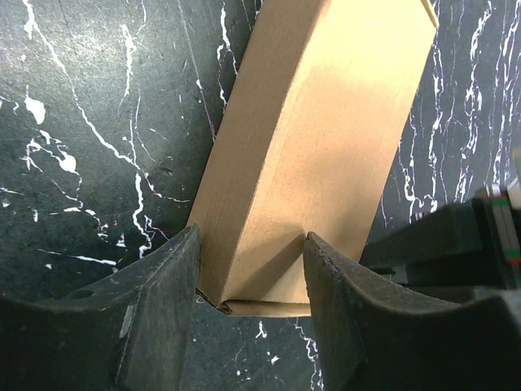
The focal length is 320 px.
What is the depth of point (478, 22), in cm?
33.9
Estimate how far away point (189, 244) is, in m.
0.13
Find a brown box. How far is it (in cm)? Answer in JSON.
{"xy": [331, 68], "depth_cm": 13.5}
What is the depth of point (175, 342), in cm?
10.4
